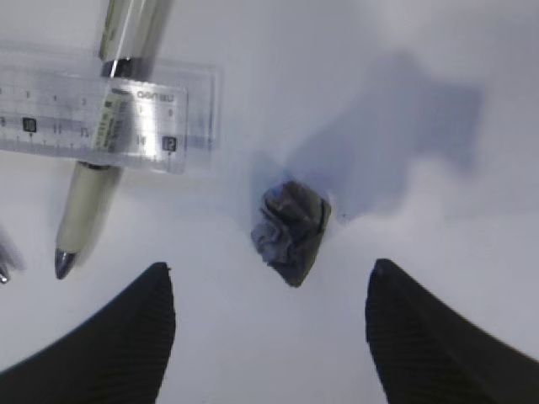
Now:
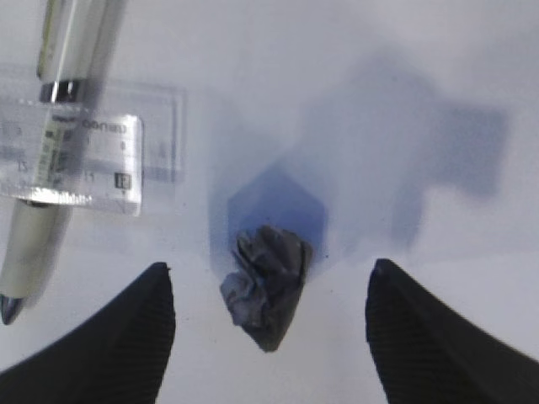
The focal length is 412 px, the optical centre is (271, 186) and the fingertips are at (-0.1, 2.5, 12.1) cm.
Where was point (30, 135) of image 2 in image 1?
[93, 105]
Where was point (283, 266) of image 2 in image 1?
[306, 214]
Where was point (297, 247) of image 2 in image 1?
[318, 201]
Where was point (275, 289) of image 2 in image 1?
[299, 235]
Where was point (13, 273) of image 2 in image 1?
[69, 229]
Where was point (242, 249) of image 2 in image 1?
[270, 204]
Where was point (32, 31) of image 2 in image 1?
[97, 17]
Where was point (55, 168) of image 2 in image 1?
[111, 135]
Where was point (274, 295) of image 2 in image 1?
[298, 239]
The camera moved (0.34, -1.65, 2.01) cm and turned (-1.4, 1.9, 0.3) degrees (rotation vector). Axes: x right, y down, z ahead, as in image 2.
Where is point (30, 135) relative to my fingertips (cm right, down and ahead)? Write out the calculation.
Same point in image 1: (93, 105)
Lens distortion: small
With the camera's turn undone = (93, 105) rotated by (1.4, -1.9, -0.3) degrees = (75, 94)
Shift in x = 75 - 30 = 45 px
Pixels from centre = 75 - 271 = -196 px
Depth = (focal length * move right - pixels from centre * move ahead) / shift = (412 * 0.34 - (-196) * 2.01) / 45 = (140.08 - (-393.96)) / 45 = 534.04 / 45 = 11.9 cm
Right of the camera = (x - centre x) * depth / focal length = (30 - 271) * 11.9 / 412 = -7.0 cm
Down from the camera = (y - centre y) * depth / focal length = (135 - 186) * 11.9 / 412 = -1.5 cm
Offset = (right, down, depth) - fingertips = (-7.0, -1.5, 11.9) - (-0.1, 2.5, 12.1) = (-6.9, -4.0, -0.2) cm
Would closing now pinch that exact spot? no
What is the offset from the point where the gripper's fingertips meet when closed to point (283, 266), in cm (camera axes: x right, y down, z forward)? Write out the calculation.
Same point in image 1: (306, 214)
Lens distortion: small
With the camera's turn undone = (306, 214) rotated by (1.4, -1.9, -0.3) degrees = (292, 204)
Shift in y = 204 - 266 = -62 px
Pixels from centre = 204 - 186 = 18 px
Depth = (focal length * move down - pixels from centre * move ahead) / shift = (412 * (-1.65) - 18 * 2.01) / (-62) = (-679.8 - 36.18) / (-62) = -715.98 / (-62) = 11.5 cm
Right of the camera = (x - centre x) * depth / focal length = (283 - 271) * 11.5 / 412 = 0.3 cm
Down from the camera = (y - centre y) * depth / focal length = (266 - 186) * 11.5 / 412 = 2.2 cm
Offset = (right, down, depth) - fingertips = (0.3, 2.2, 11.5) - (-0.1, 2.5, 12.1) = (0.4, -0.3, -0.6) cm
Would closing now pinch that exact spot? yes
